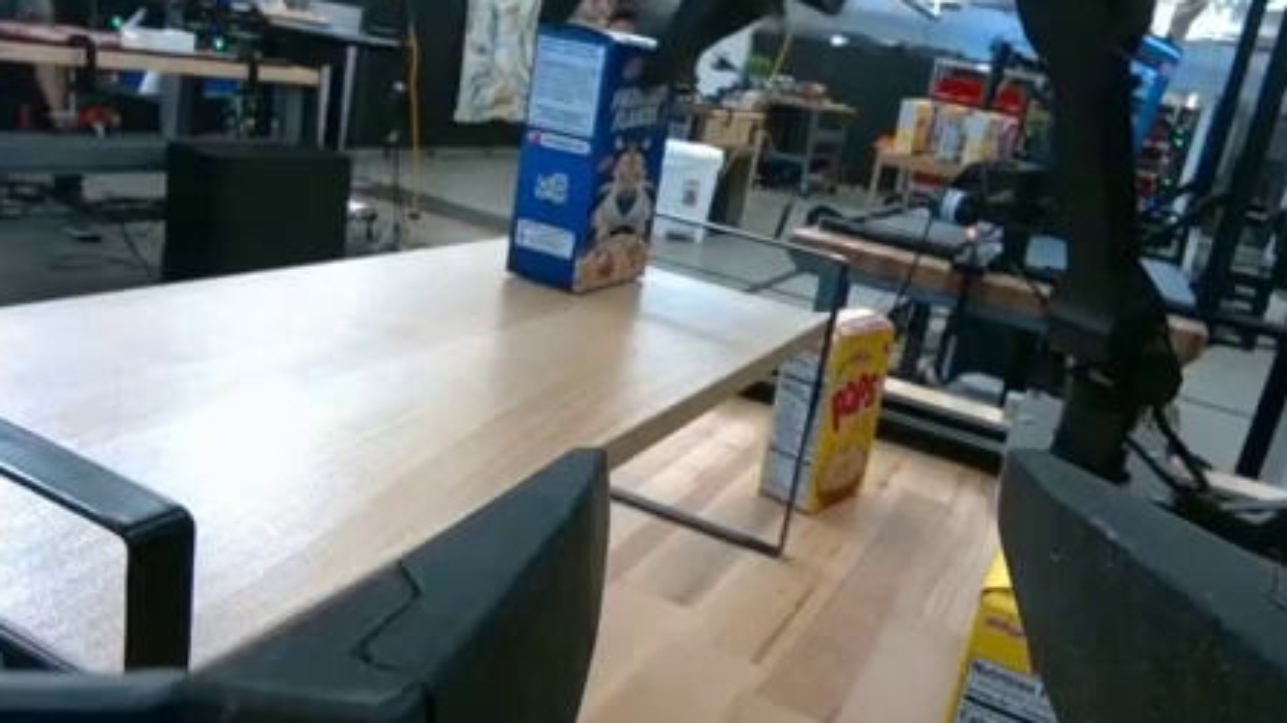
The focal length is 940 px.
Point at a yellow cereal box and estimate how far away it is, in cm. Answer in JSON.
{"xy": [831, 438], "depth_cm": 60.9}
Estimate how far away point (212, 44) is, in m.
3.46
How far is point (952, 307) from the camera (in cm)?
180.3
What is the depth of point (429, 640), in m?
0.06
